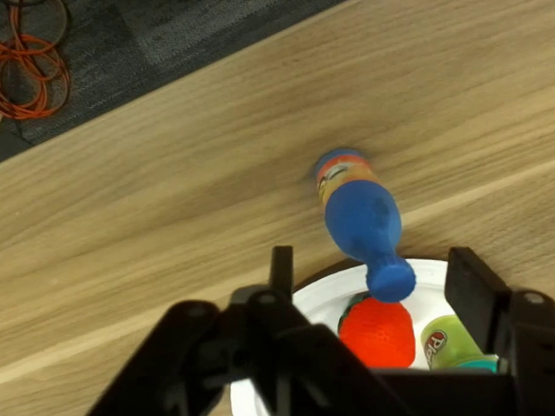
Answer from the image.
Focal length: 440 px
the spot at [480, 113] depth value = 237 millimetres.
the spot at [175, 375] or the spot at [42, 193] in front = The spot at [175, 375].
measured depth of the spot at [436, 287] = 267 millimetres.
